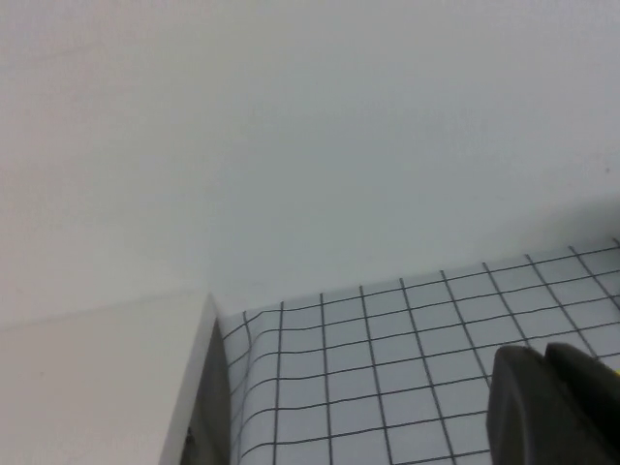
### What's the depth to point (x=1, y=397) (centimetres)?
65.7

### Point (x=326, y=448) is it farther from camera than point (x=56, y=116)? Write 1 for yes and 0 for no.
0

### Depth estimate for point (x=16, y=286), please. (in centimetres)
74.5

